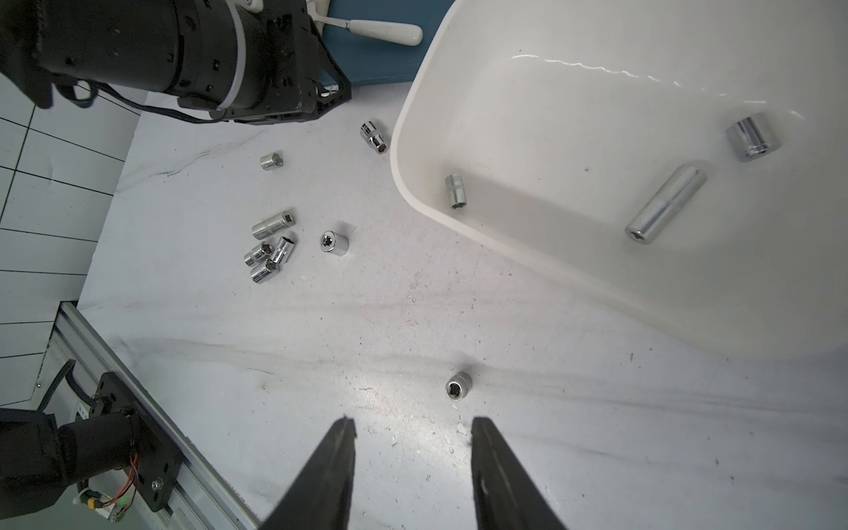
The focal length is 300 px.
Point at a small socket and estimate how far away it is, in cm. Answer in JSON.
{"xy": [369, 133], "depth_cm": 28.6}
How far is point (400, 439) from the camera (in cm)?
25.1
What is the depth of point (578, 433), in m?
0.202
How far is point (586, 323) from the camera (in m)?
0.208
